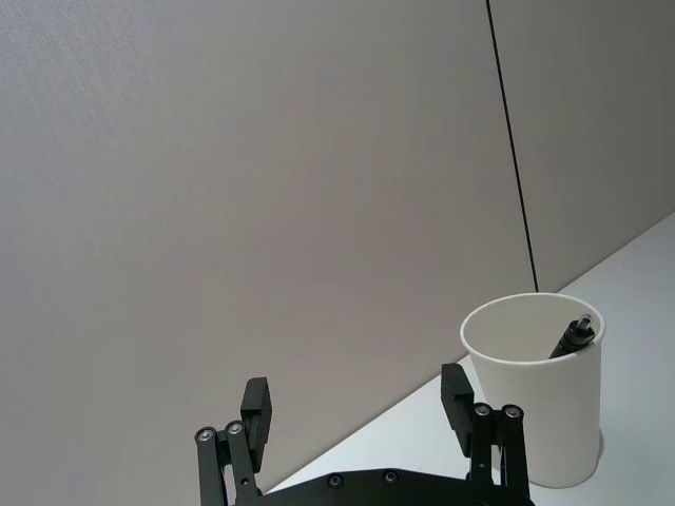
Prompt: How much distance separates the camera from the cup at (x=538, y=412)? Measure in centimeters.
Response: 25.3 centimeters

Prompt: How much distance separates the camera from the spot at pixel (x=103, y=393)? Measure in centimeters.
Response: 27.9 centimeters

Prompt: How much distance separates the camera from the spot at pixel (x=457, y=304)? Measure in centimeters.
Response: 43.2 centimeters

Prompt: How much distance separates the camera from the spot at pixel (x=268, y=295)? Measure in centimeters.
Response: 33.1 centimeters

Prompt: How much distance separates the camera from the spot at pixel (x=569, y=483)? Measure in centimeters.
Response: 27.5 centimeters

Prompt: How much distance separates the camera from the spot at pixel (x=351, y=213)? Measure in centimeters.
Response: 35.9 centimeters

